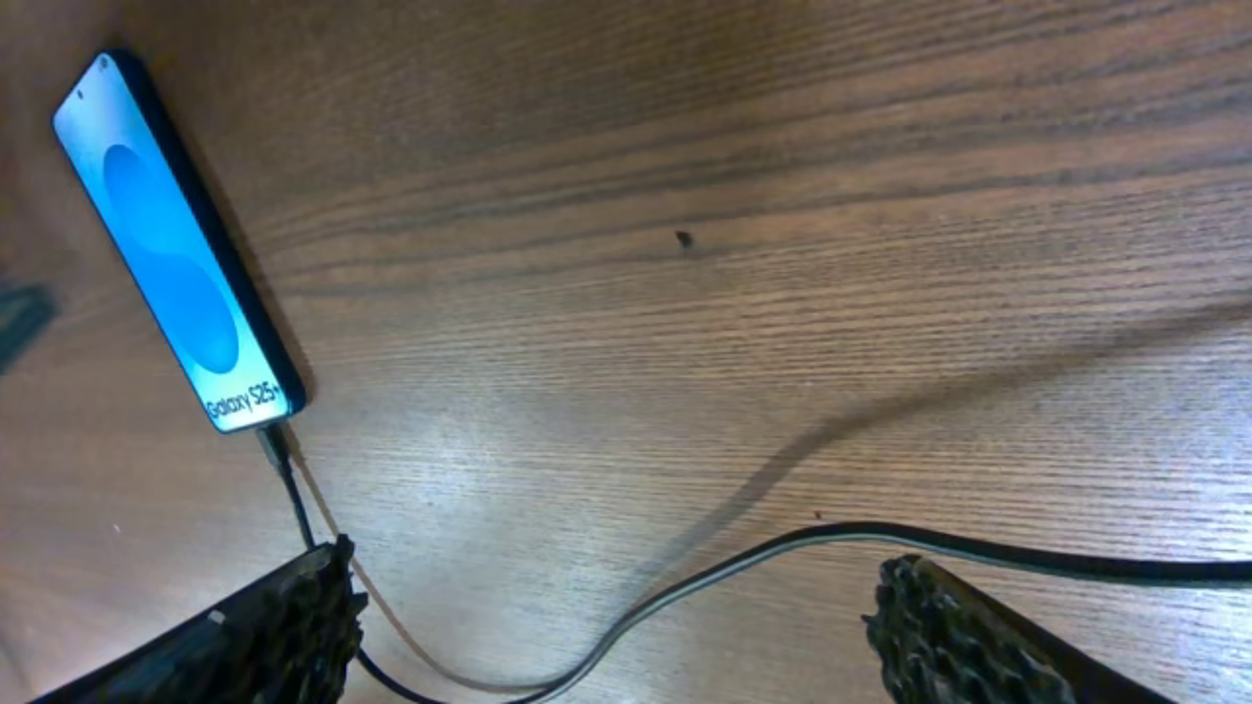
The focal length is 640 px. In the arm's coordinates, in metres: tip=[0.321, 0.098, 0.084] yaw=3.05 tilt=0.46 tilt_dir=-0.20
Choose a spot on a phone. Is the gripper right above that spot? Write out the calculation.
Phone: pixel (110, 124)
Going straight down, the gripper lands at: (774, 365)
Offset right in the image ≈ -0.277 m
Offset up in the image ≈ 0.056 m
Image right, in the arm's axes = (cos(yaw), sin(yaw)) = (cos(3.05), sin(3.05)) = (-0.996, 0.091)
Image up, in the arm's axes = (-sin(yaw), cos(yaw)) = (-0.091, -0.996)
Move = offset right · image right + offset up · image up = -0.277 · (-0.996, 0.091) + 0.056 · (-0.091, -0.996) = (0.271, -0.081) m
Goal = tip + move = (0.321, 0.098) + (0.271, -0.081) = (0.592, 0.017) m
Distance to move = √(0.271² + (-0.081)²) = 0.283 m
Lined up (within 0.02 m)? 0.283 ≥ 0.02, so no
